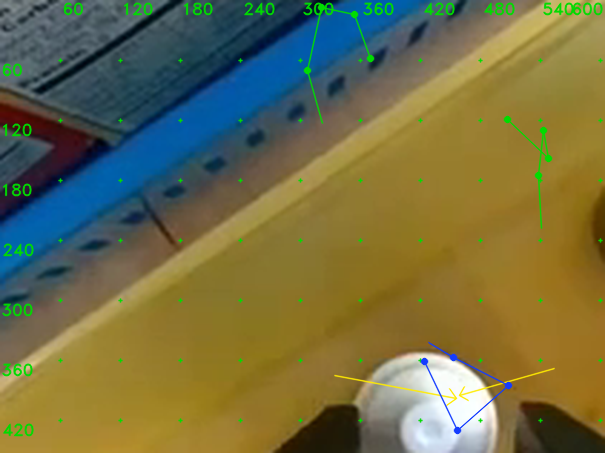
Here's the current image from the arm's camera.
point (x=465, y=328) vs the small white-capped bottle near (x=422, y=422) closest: The small white-capped bottle near (x=422, y=422)
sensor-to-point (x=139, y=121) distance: 140 mm
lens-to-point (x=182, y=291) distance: 84 mm
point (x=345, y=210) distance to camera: 94 mm
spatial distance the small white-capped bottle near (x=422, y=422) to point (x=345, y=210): 27 mm
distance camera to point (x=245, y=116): 93 mm
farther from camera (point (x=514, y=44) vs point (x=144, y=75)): Point (x=144, y=75)
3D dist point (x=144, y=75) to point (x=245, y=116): 37 mm
